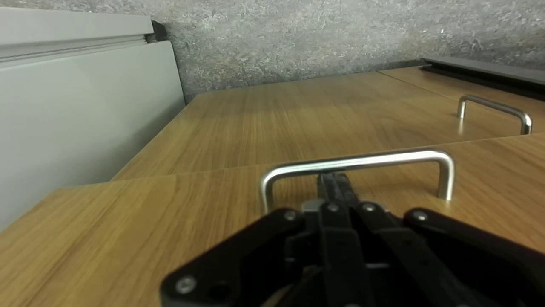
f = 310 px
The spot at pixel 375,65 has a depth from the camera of 893 millimetres.
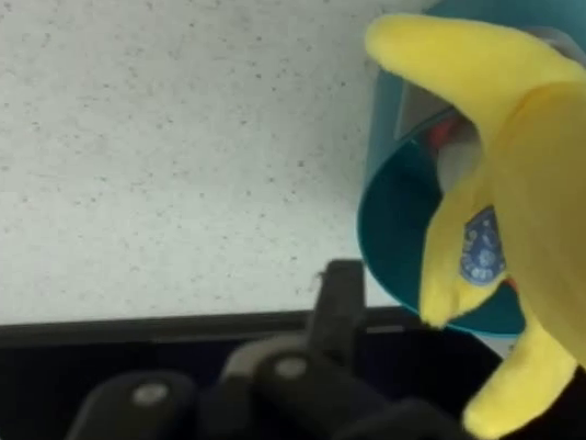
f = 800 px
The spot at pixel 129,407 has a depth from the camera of 110 millimetres.
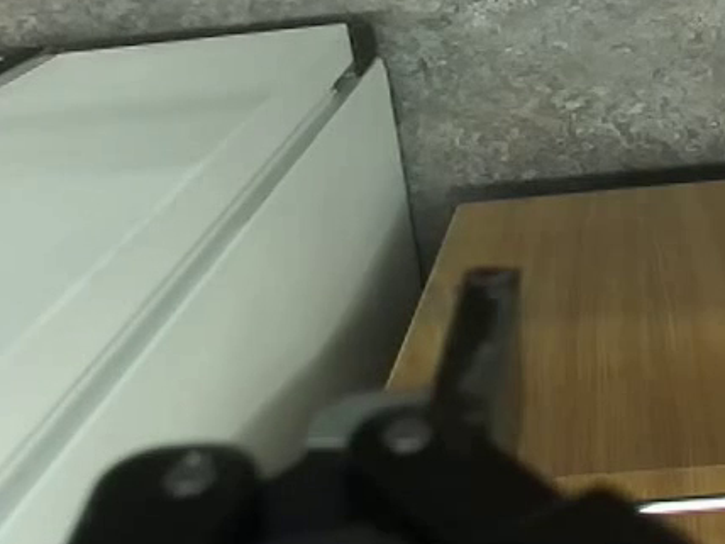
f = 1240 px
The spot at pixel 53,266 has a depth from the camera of 685 millimetres.
